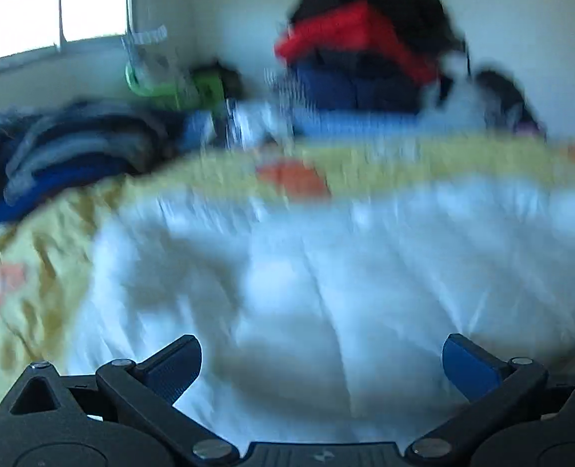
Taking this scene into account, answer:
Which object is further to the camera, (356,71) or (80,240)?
(356,71)

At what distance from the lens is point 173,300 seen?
0.20 metres

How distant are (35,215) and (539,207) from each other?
55.8cm

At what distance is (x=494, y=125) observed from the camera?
1461mm

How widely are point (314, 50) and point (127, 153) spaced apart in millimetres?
1198

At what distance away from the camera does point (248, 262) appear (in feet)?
0.83

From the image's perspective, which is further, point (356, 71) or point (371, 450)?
point (356, 71)

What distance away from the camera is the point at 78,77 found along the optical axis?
67.34 inches

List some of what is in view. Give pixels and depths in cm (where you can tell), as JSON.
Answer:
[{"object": "yellow flowered bedspread", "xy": [17, 277], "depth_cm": 30.2}, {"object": "white quilted puffer garment", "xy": [352, 267]}, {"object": "window", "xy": [47, 23]}]

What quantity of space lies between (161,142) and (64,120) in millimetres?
190

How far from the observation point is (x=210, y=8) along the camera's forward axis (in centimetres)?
231.6

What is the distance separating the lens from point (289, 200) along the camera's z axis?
42.9 cm

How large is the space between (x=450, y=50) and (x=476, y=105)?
301mm

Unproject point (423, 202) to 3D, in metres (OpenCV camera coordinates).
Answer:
(0.114, -0.027, 0.301)

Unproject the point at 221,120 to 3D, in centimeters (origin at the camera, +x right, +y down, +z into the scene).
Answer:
(-13.7, -23.1, 73.9)

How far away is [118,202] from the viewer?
461 millimetres

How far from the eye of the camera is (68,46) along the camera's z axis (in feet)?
5.27

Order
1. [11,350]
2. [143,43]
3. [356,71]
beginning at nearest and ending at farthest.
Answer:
[11,350]
[356,71]
[143,43]
